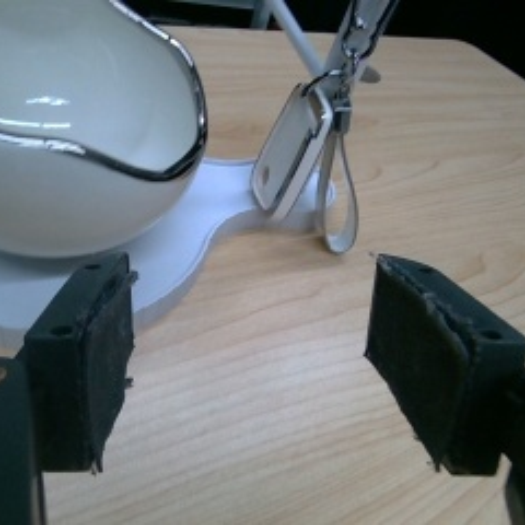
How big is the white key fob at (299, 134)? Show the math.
Physical size ≈ 6.7 cm
Edge pixels: (263, 208), (321, 92)
Size in pixels = √((321 - 263)² + (208 - 92)²) = 130 px
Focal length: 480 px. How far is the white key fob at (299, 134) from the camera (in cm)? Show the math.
Depth = focal length × physical size / size in pixels = 480 × 6.7 / 130 = 24.7 cm
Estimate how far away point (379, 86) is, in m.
0.469
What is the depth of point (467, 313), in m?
0.077
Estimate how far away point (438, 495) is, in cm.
19.6
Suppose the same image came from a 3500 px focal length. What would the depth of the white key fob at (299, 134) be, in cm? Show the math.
Depth = focal length × physical size / size in pixels = 3500 × 6.7 / 130 = 180.4 cm
